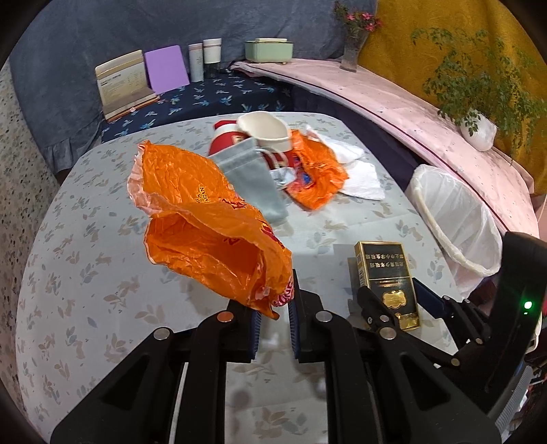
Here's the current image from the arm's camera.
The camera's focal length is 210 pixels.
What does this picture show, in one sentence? A black gripper holds a crumpled orange wrapper above a grey speckled table with a pile of other litter, a dark box with gold markings and a white-lined bin at the table's edge.
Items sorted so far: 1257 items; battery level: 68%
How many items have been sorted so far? 1257 items
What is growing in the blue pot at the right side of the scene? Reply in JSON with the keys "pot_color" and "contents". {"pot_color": "white, not blue", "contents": "a leafy green plant"}
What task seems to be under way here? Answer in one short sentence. The gripper seems to be clearing rubbish off the table.
Depth of the orange plastic bag near (x=209, y=225) from the viewer? I need it in metres. approximately 0.079 metres
